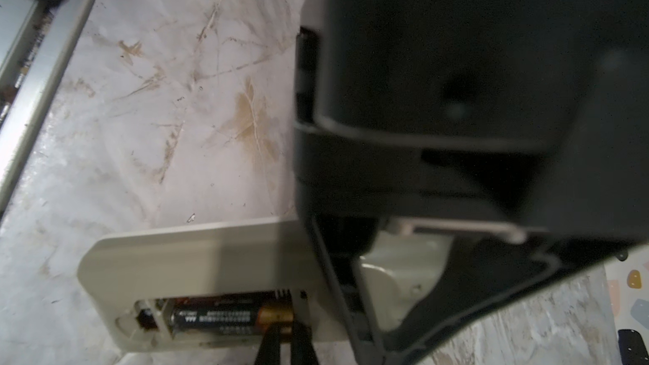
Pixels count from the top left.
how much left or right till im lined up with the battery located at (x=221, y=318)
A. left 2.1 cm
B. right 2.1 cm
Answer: A. left 2.1 cm
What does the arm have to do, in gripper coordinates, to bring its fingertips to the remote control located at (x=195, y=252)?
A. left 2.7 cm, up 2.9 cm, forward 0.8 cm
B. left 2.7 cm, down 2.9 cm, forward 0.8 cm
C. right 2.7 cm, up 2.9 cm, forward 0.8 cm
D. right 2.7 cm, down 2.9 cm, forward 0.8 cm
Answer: A. left 2.7 cm, up 2.9 cm, forward 0.8 cm
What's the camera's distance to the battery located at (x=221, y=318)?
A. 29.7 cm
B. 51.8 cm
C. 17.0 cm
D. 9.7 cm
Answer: D. 9.7 cm
